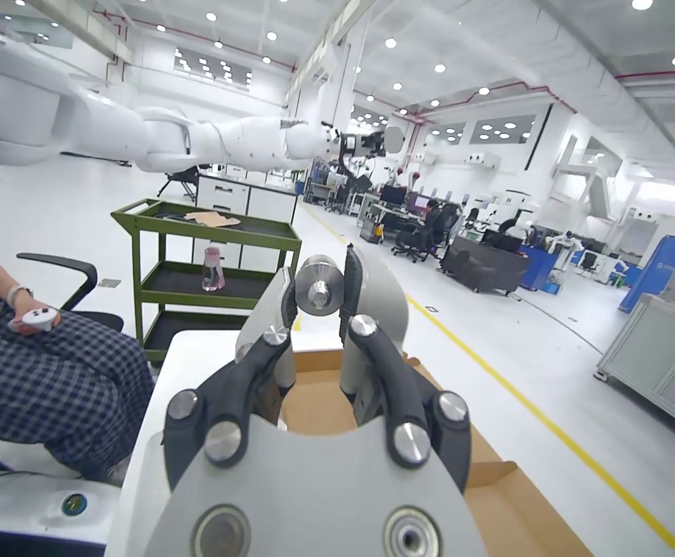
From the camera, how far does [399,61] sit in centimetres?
417.6

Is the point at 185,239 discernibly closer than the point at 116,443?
No

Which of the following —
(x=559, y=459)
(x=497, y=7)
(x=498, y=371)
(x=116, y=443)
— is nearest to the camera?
(x=116, y=443)

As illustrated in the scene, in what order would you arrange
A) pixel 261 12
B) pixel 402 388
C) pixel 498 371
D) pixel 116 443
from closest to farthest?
pixel 402 388
pixel 116 443
pixel 498 371
pixel 261 12

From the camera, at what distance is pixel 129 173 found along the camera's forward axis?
192.21 inches

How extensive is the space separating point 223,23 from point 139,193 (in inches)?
147.87

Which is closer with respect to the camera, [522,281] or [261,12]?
[522,281]

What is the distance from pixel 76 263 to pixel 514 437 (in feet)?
6.747

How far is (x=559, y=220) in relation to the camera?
11.495 ft

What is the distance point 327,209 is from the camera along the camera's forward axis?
614.4cm

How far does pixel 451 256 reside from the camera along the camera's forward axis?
356.1cm

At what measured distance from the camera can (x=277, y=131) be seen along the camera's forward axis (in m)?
0.553

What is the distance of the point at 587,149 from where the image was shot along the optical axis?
3.434 metres

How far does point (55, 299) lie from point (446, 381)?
8.105ft

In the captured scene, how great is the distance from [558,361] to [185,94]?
8.054 meters

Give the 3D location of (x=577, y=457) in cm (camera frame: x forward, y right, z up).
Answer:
(114.9, 129.2, -97.8)

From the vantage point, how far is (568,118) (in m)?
3.399

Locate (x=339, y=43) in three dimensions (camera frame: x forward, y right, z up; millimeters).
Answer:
(3681, 151, 3454)

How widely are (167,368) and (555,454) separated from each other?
1.776 meters

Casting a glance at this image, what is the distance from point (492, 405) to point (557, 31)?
3339mm

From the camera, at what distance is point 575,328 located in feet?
8.664

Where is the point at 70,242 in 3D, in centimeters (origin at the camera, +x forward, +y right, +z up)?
(208.1, -227.3, 23.2)

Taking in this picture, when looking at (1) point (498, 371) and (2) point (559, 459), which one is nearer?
(2) point (559, 459)
